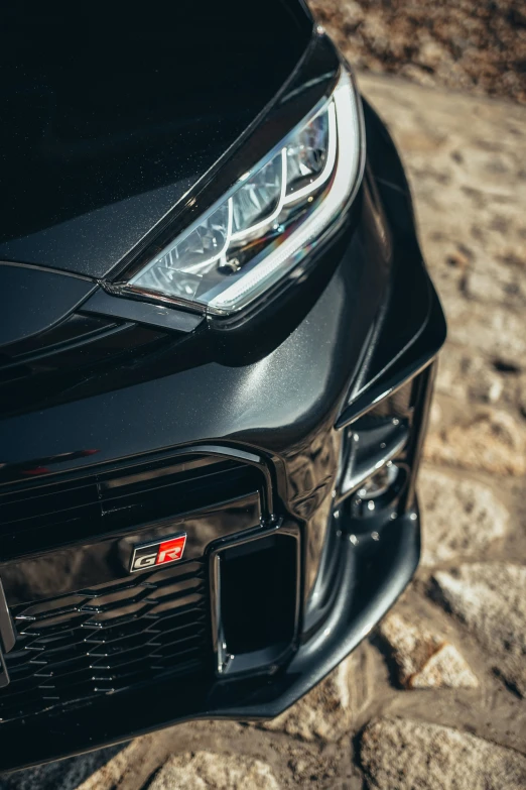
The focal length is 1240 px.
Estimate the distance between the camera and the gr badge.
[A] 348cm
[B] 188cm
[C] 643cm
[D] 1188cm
B

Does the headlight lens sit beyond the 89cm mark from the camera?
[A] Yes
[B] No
A

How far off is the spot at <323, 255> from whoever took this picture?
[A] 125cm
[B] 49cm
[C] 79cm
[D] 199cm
D

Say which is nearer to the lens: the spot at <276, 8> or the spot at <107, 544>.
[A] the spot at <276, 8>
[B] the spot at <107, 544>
B

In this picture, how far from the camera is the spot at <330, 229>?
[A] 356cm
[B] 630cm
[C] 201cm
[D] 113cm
C

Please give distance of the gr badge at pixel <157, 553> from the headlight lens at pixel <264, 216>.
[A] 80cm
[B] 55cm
B

